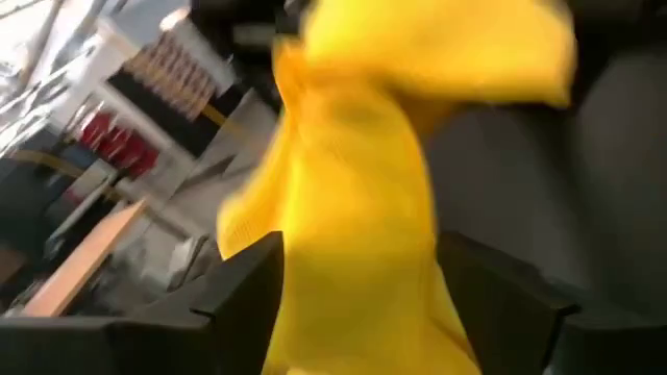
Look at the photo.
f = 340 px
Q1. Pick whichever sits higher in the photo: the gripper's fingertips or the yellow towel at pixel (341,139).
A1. The yellow towel at pixel (341,139)

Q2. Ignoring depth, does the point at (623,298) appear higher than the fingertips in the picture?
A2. No

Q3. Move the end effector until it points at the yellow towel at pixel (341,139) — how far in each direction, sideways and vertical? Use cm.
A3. Left by 1 centimeter, up by 3 centimeters

